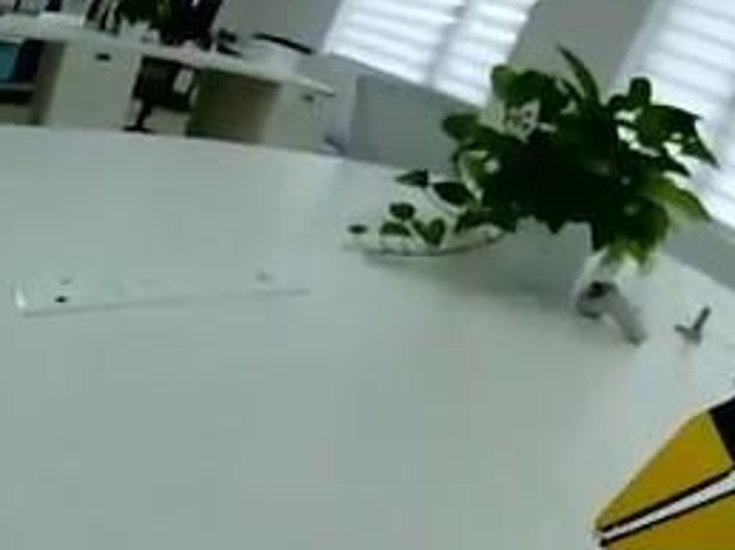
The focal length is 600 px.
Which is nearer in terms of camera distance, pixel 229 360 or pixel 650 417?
pixel 229 360

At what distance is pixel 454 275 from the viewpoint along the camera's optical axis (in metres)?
0.81

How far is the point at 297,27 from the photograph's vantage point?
4.40 meters

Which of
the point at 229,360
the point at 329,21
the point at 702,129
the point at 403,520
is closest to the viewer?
the point at 403,520

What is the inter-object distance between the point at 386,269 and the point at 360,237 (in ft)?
0.34

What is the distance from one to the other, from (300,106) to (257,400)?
2.91m

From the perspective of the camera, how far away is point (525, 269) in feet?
2.86

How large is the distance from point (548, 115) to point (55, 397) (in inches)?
30.49

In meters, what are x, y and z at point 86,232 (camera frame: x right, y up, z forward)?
(-0.296, 0.052, 0.580)

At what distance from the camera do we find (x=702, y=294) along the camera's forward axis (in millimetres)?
1378

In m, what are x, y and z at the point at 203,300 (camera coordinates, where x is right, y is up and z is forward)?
(-0.147, -0.019, 0.524)

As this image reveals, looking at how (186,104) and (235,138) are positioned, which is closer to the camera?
(235,138)

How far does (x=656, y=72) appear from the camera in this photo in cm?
232.8

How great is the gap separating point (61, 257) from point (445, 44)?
3.16 metres

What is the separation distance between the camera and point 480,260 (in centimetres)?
92.0

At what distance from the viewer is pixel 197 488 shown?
31.5 centimetres

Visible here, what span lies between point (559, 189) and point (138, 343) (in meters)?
0.59

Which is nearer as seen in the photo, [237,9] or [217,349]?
[217,349]

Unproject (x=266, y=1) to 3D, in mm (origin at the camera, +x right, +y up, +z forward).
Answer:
(-1003, 2318, 4788)

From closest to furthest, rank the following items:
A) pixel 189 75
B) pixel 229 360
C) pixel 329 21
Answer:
pixel 229 360 < pixel 189 75 < pixel 329 21

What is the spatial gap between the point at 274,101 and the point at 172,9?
963 mm

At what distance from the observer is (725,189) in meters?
2.09

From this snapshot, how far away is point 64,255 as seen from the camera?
52.1 cm
